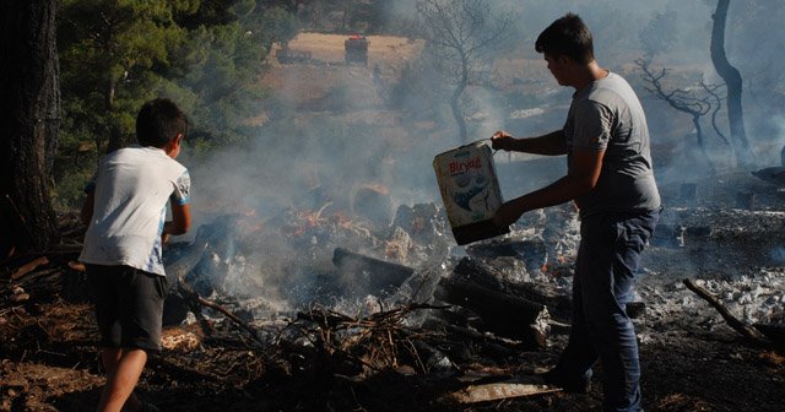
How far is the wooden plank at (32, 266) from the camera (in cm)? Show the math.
Opposite edges: (10, 277), (47, 257)
Physical size ≈ 36.3 cm
Apparent size = sqrt((47 - 10)^2 + (277 - 257)^2) = 42 px
Focal length ≈ 650 px
Distance from the camera = focal length * physical size / apparent size = 650 * 36.3 / 42 = 561.8 cm
